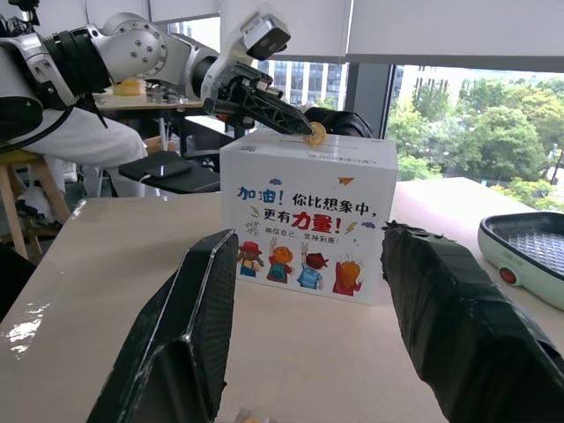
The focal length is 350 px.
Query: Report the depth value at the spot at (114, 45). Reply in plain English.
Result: The depth of the spot at (114, 45) is 324 millimetres.
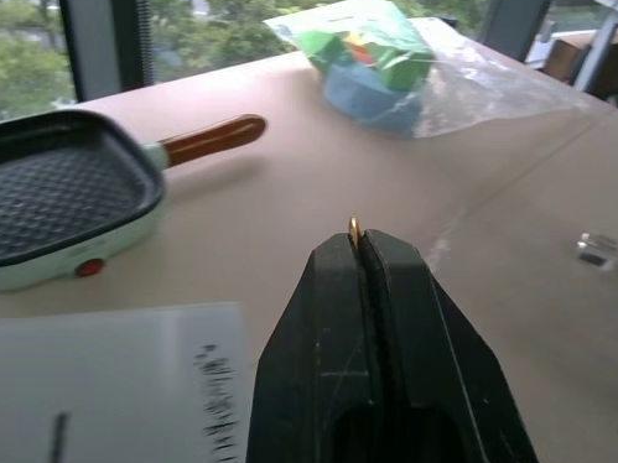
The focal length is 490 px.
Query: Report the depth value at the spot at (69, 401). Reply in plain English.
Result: The depth of the spot at (69, 401) is 155 millimetres.
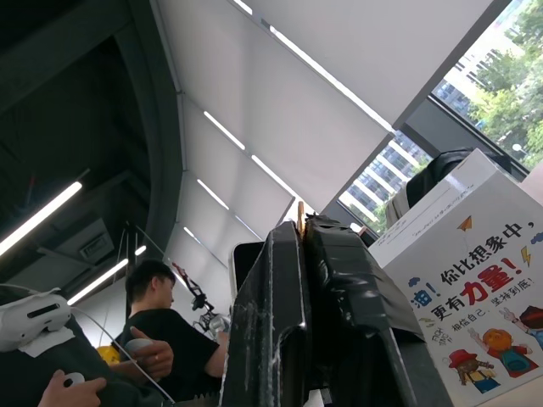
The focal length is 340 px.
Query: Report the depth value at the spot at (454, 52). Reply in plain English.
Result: The depth of the spot at (454, 52) is 1208 millimetres.
